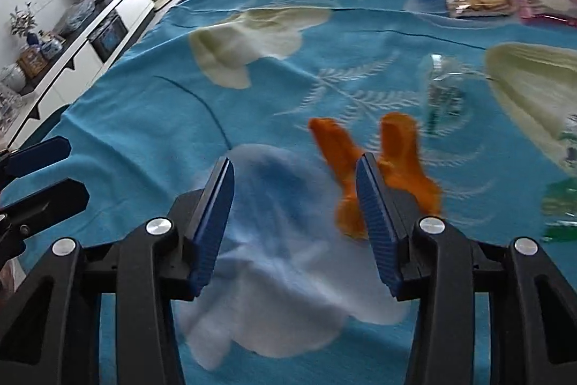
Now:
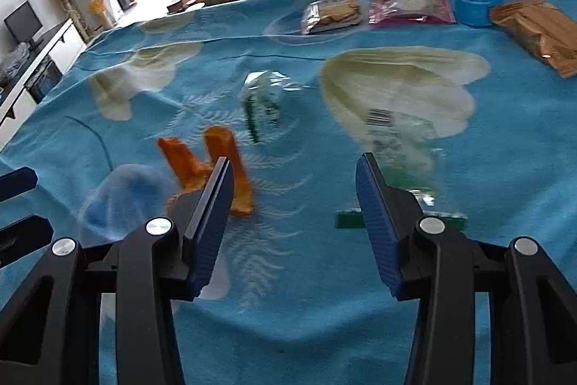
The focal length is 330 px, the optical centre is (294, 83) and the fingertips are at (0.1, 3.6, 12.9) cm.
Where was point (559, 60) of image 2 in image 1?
out of view
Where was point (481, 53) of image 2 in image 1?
out of view
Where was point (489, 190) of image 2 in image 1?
out of view
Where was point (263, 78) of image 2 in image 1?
[453, 62]
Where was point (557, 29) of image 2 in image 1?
out of view
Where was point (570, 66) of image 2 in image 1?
out of view
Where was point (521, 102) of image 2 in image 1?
out of view
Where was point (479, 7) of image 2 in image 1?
out of view
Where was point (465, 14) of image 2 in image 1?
out of view
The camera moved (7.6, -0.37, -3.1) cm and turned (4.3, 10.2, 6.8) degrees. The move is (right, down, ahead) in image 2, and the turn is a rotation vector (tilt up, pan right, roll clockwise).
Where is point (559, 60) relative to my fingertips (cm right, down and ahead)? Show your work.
Same point in image 1: out of view, so can't triangulate
Depth ≈ 18.2 cm
Right of the camera ≈ 19.2 cm
Down from the camera ≈ -1.7 cm
Offset = (right, down, depth) − fingertips = (19.2, -1.7, 18.2) − (0.1, 3.6, 12.9) = (19.1, -5.3, 5.3) cm
Would closing now pinch that exact spot? no
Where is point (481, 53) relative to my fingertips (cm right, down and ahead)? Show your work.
Same point in image 1: out of view, so can't triangulate
Depth ≈ 23.0 cm
Right of the camera ≈ 14.8 cm
Down from the camera ≈ -2.4 cm
Offset = (right, down, depth) − fingertips = (14.8, -2.4, 23.0) − (0.1, 3.6, 12.9) = (14.7, -6.0, 10.1) cm
Would closing now pinch that exact spot? no
